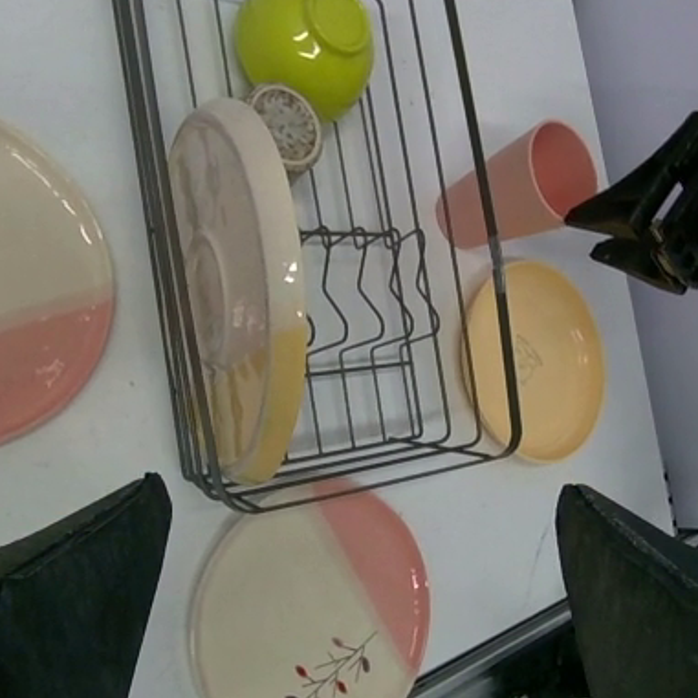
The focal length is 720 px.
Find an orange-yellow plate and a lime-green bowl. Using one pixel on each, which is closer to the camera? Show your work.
Orange-yellow plate: at (557, 336), depth ≈ 75.4 cm
Lime-green bowl: at (305, 28), depth ≈ 50.9 cm
Compare the depths: 50.9 < 75.4
Closer to the camera: lime-green bowl
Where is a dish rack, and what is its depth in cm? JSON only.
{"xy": [389, 396], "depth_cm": 61.3}
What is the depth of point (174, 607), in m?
0.49
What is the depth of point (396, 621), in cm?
59.1
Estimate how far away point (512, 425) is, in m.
0.67
